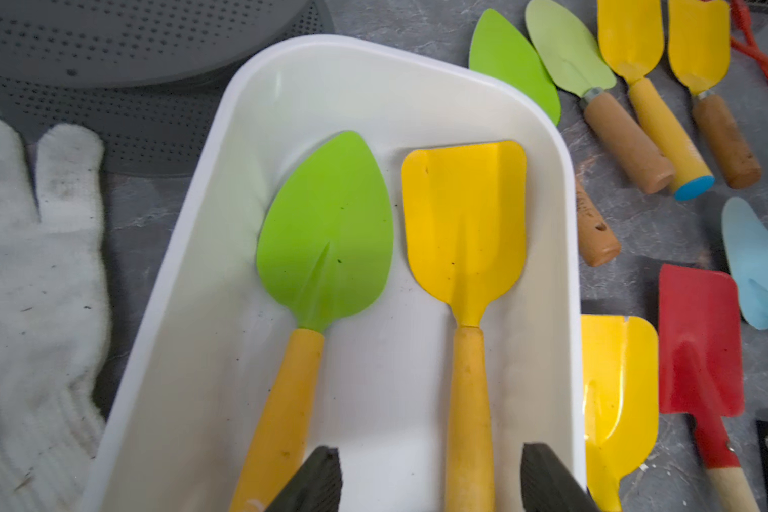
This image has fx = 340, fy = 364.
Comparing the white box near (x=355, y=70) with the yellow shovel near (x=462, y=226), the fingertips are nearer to the yellow shovel.
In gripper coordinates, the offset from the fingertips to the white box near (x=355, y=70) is 3.5 cm left, 9.6 cm up and 12.8 cm forward.
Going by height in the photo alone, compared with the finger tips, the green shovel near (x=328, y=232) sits higher.
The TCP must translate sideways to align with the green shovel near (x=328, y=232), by 5.4 cm left.
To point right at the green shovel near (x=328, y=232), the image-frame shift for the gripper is up.
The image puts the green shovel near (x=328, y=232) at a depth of 18.7 cm.
